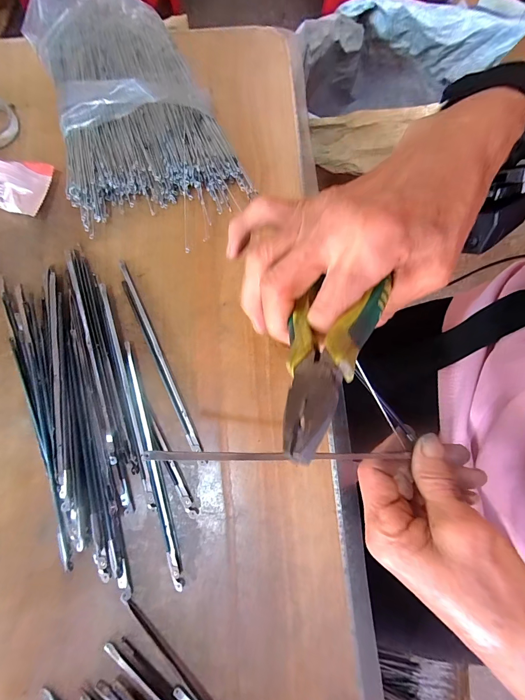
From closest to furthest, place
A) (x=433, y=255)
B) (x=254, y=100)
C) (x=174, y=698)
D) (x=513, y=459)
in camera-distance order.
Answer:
(x=433, y=255), (x=174, y=698), (x=513, y=459), (x=254, y=100)

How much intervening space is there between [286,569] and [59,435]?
196mm

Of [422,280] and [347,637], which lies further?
[347,637]

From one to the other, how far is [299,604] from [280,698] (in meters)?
0.061

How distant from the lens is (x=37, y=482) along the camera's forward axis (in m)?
0.226

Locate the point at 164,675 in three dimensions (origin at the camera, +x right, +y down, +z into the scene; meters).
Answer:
(-0.071, 0.231, 0.205)

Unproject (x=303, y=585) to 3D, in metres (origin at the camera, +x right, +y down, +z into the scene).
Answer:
(0.029, 0.175, 0.225)

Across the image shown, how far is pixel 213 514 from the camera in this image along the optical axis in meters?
0.233

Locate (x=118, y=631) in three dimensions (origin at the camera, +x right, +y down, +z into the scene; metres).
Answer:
(-0.106, 0.205, 0.210)

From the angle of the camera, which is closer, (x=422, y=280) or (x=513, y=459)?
(x=422, y=280)

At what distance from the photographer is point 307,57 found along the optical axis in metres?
0.506

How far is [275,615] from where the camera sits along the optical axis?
21.9 centimetres

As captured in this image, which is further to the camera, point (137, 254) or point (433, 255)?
point (137, 254)

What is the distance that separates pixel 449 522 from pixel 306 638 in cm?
13.9

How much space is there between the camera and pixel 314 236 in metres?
0.167

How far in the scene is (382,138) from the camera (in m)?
0.399

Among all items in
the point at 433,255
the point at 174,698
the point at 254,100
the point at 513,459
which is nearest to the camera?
the point at 433,255

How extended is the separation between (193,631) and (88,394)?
0.630ft

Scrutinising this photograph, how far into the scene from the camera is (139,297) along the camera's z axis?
0.269 metres

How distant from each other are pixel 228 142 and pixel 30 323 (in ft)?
0.790

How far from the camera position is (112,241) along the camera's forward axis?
280 millimetres

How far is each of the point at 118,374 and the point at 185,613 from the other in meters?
0.187

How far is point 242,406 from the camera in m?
0.254
